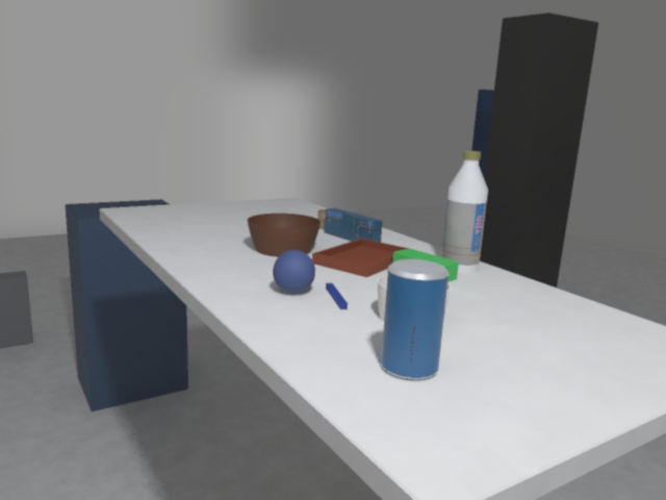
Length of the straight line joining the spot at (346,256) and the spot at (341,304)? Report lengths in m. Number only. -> 0.265
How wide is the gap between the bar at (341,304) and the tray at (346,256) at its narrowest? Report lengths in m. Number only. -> 0.089
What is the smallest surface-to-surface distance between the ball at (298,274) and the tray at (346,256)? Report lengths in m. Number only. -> 0.112
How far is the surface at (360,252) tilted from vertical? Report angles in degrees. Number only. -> 89
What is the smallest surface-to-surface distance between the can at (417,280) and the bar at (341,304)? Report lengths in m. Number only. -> 0.158
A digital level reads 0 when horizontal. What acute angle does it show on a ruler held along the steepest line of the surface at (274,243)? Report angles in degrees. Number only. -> 73
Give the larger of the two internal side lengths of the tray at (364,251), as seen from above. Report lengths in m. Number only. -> 0.154
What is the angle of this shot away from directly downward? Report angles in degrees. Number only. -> 75
